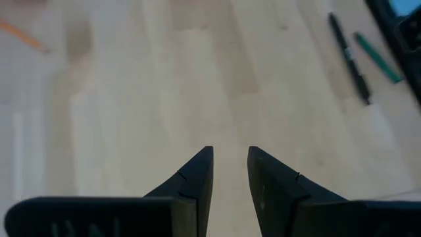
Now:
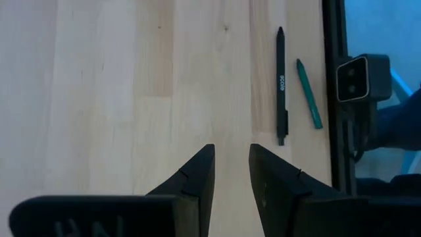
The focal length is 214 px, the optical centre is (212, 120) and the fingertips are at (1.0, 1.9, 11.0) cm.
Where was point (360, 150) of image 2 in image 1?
out of view
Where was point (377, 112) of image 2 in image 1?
out of view
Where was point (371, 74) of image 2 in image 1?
out of view
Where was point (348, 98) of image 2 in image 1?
[416, 47]
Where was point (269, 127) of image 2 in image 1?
[351, 93]
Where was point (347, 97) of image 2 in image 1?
[415, 46]
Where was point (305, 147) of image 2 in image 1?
[391, 101]
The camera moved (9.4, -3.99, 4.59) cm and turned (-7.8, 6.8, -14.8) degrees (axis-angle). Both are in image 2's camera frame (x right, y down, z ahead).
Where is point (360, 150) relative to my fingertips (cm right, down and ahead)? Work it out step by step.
In image 1: out of view, so can't triangulate
Estimated depth: about 24.8 cm
Right of the camera: about 17.4 cm
Down from the camera: about 3.5 cm
From the fingertips = (right, down, depth) - fingertips = (17.4, 3.5, 24.8) - (1.0, 1.9, 11.0) = (16.4, 1.6, 13.8) cm
Between the fingers? no
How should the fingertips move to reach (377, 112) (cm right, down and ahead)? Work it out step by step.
In image 1: out of view, so can't triangulate
Estimated depth: about 22.3 cm
Right of the camera: about 17.5 cm
Down from the camera: about -0.8 cm
From the fingertips = (right, down, depth) - fingertips = (17.5, -0.8, 22.3) - (1.0, 1.9, 11.0) = (16.5, -2.7, 11.3) cm
Between the fingers? no
